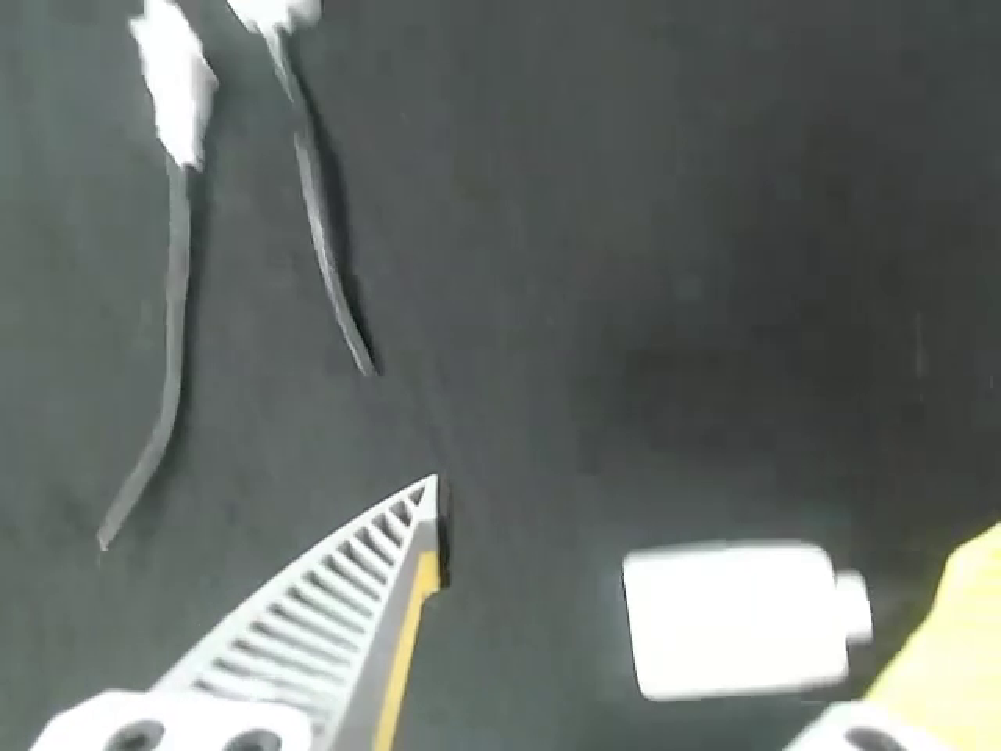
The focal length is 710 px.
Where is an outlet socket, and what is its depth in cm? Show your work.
Location: (734, 615)
Endpoints: (629, 626), (871, 609)
Span in pixels = sqrt((871 - 629)**2 + (626 - 609)**2) = 243 px
Actual span ~ 6.2 cm
Distance from the camera = focal length * actual span / span in pixels = 710 * 6.2 / 243 = 18.1 cm
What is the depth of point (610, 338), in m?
0.199
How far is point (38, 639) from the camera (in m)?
0.207
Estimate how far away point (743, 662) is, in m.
0.187
